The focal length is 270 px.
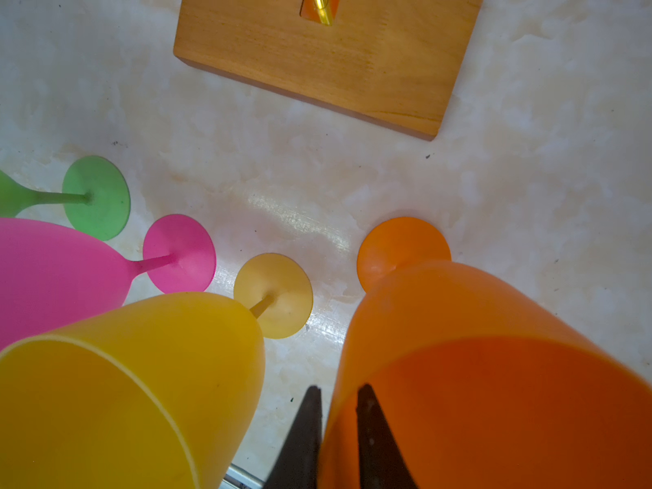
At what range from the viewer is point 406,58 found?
0.617ft

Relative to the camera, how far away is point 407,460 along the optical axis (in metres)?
0.090

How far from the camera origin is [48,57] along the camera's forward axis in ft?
0.865

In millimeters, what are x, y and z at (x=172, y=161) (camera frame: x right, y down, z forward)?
(-139, -70, 254)

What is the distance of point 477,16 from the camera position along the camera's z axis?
17.7 centimetres

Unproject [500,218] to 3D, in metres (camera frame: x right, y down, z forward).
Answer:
(0.136, -0.019, 0.208)

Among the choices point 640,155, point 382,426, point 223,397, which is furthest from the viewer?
point 640,155

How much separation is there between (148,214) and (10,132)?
0.533 feet

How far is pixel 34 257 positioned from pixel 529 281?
30.6 centimetres

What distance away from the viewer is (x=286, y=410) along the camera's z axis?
0.265 metres

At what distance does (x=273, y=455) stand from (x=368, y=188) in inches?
10.26

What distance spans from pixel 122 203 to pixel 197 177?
82 mm

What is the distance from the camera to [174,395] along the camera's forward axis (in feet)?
0.284

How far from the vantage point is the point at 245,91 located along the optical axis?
9.18 inches

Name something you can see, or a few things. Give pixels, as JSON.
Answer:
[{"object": "upright orange plastic wine glass", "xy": [498, 381]}]

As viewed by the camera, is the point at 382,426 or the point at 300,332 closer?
the point at 382,426

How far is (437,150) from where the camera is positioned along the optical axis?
21.1cm

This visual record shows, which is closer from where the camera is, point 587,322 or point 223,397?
point 223,397
